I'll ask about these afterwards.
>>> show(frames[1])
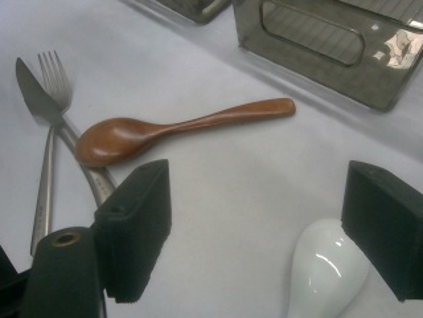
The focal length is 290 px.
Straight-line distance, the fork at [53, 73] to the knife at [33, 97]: 37 mm.
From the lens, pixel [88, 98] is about 284 mm away.
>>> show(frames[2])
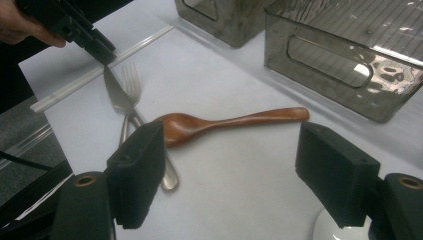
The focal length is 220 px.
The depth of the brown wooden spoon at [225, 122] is 236 mm.
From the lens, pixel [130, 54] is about 348 mm away.
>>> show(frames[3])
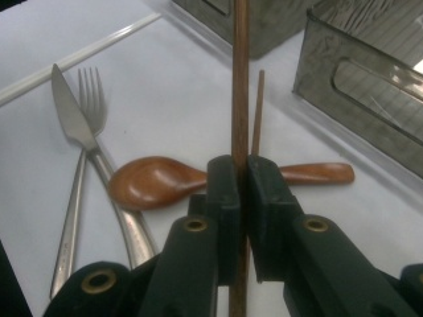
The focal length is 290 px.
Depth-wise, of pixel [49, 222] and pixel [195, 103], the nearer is pixel [49, 222].
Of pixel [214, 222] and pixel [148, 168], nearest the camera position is pixel [214, 222].
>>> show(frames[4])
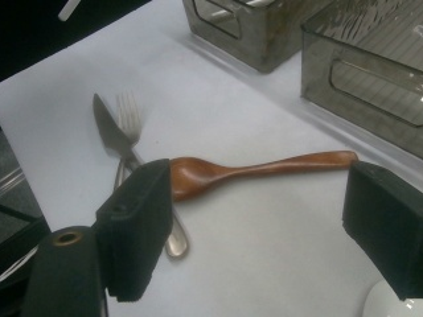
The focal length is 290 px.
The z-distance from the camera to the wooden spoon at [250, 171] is 239 mm.
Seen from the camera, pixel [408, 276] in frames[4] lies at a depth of 67 mm.
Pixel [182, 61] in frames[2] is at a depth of 320 mm.
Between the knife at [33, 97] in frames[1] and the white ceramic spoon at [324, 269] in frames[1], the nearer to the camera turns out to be the white ceramic spoon.
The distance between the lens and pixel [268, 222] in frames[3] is 69 mm.
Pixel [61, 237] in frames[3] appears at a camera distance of 212 mm.
